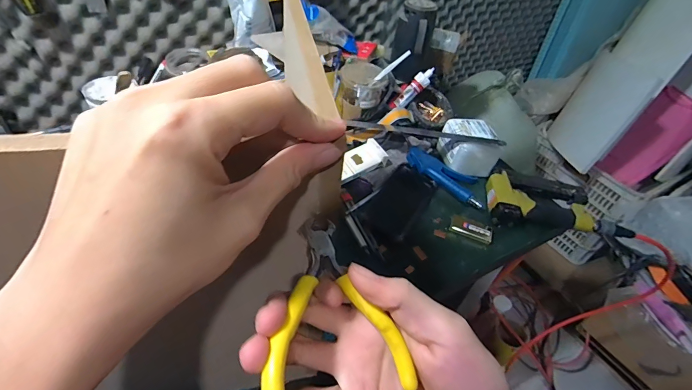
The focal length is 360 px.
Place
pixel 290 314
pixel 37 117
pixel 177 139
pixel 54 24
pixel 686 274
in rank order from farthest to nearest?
pixel 686 274, pixel 37 117, pixel 54 24, pixel 290 314, pixel 177 139

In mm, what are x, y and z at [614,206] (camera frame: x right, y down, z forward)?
(933, 41, 1244)

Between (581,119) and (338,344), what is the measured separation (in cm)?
145.8

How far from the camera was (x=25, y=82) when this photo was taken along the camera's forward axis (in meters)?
0.61

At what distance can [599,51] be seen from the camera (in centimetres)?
131.0

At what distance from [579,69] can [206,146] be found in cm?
156.2

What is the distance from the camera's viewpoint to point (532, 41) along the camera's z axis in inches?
50.61

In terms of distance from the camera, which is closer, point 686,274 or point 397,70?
point 397,70

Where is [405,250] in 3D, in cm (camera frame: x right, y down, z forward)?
(9.1, 8.4, 54.8)

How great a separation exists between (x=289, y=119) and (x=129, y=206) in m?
0.07

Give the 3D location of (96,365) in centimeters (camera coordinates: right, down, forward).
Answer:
(-9.1, 6.2, 13.2)

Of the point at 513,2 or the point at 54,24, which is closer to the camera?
the point at 54,24

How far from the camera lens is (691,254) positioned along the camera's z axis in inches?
44.05

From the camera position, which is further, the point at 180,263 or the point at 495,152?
the point at 495,152

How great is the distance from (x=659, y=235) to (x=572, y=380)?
0.56 metres

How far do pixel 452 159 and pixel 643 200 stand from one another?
0.92 meters

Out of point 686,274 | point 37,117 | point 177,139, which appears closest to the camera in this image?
point 177,139

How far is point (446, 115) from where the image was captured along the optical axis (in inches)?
31.29

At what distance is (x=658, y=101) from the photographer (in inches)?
55.04

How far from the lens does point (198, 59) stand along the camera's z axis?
71.1cm

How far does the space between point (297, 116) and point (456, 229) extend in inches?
19.58

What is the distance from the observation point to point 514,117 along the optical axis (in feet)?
3.66

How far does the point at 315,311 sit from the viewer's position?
0.20 m
